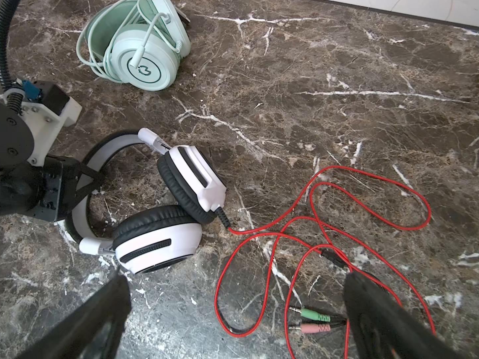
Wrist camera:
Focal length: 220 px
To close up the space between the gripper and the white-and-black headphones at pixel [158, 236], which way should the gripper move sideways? Left.
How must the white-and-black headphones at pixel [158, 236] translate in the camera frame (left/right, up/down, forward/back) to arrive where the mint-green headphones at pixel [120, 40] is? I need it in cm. Left by 8.9 cm; up by 23.6 cm; forward by 9.7 cm.
